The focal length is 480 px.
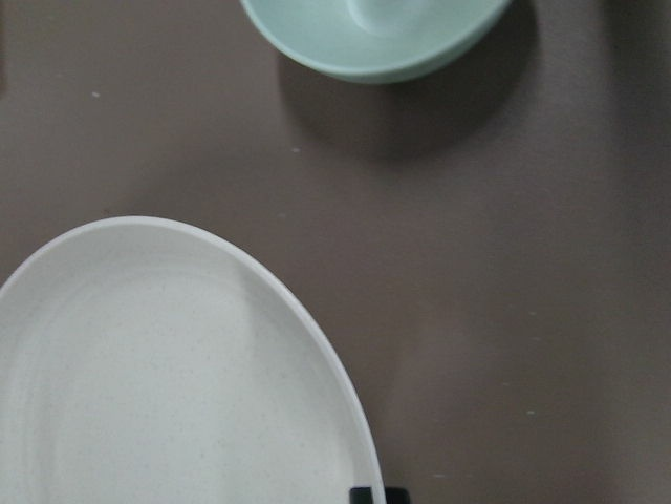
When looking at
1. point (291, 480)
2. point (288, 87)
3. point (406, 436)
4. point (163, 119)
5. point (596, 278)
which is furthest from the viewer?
point (163, 119)

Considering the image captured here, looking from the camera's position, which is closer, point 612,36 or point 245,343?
point 245,343

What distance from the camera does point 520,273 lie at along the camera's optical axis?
231 millimetres

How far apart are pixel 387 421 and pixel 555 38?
204 millimetres

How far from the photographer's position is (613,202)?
22.1cm

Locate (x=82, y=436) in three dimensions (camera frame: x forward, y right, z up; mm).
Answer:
(205, -108, -79)

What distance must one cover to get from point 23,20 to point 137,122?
0.12 metres

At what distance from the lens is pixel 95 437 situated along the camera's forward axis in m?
0.20

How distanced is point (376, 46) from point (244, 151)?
0.09 meters

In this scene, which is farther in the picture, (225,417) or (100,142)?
(100,142)

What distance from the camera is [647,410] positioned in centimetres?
21.4

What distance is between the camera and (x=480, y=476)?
0.23m

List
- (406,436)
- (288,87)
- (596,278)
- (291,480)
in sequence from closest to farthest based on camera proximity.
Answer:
(291,480) → (596,278) → (406,436) → (288,87)

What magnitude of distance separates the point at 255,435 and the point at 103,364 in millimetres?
72

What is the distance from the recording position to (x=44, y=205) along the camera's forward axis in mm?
320

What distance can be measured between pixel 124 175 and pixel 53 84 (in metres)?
0.09

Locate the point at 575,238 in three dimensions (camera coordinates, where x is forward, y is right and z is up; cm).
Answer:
(22.5, 11.1, 0.5)

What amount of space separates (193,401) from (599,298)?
18.2cm

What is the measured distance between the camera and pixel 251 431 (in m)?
0.18

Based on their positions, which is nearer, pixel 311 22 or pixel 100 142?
pixel 311 22

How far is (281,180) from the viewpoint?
0.884ft

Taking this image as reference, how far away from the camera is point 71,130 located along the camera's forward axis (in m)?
0.32

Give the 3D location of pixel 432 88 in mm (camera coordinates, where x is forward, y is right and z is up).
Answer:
(247, 49, 82)
